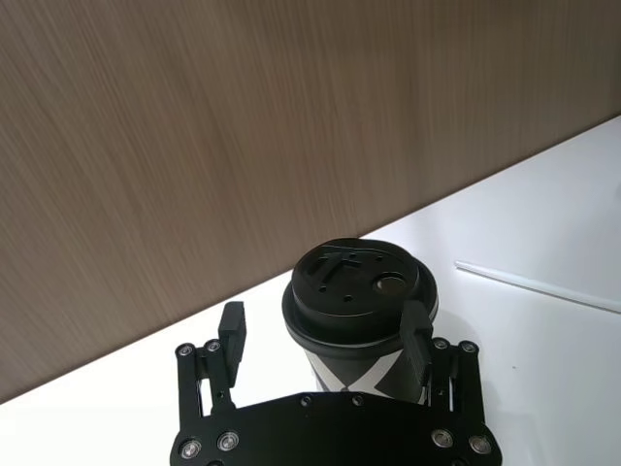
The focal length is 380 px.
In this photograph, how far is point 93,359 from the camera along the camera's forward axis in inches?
14.34

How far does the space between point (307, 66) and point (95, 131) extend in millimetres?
189

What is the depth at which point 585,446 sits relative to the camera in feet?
0.698

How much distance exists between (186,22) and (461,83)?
12.19 inches

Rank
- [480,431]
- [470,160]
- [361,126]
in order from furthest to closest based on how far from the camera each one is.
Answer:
[470,160] > [361,126] > [480,431]

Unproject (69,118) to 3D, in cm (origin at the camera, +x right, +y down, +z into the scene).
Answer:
(-18.0, -8.7, 28.3)

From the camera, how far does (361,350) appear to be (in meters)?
0.186

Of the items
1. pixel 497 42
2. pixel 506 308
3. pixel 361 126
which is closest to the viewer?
pixel 506 308

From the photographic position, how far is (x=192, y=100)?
1.042ft

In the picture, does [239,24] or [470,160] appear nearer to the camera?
[239,24]

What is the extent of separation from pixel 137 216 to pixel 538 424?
1.094 ft

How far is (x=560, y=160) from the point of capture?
20.59 inches

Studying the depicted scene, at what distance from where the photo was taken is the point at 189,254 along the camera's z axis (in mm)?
370

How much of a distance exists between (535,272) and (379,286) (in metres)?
0.215

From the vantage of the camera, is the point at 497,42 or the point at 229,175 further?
the point at 497,42

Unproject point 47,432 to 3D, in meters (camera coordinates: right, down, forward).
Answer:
(-0.208, 0.156, 0.299)

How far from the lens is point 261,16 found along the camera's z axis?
31.7cm

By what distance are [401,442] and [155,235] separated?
0.978 feet

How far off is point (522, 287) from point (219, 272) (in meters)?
0.284

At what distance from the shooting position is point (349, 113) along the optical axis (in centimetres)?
39.0

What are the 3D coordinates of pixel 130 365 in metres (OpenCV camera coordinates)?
(-0.166, 0.121, 0.350)

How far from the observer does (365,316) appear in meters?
0.186

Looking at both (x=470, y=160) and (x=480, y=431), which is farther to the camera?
(x=470, y=160)
